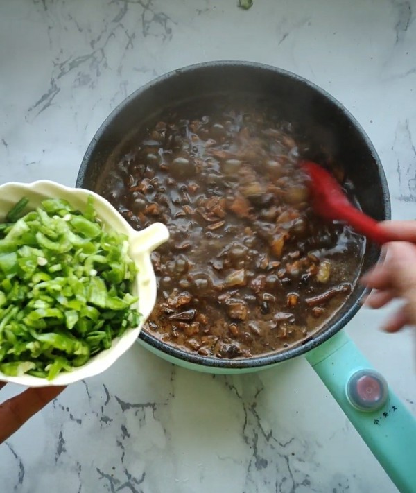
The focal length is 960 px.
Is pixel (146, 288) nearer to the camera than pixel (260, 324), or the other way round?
pixel (146, 288)
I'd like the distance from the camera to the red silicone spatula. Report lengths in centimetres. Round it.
65 cm
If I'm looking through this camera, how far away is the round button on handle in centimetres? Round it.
61 cm
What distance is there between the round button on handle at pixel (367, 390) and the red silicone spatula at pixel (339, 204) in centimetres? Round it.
13 cm
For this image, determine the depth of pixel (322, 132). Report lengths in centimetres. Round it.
69 cm
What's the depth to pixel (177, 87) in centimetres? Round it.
67 cm
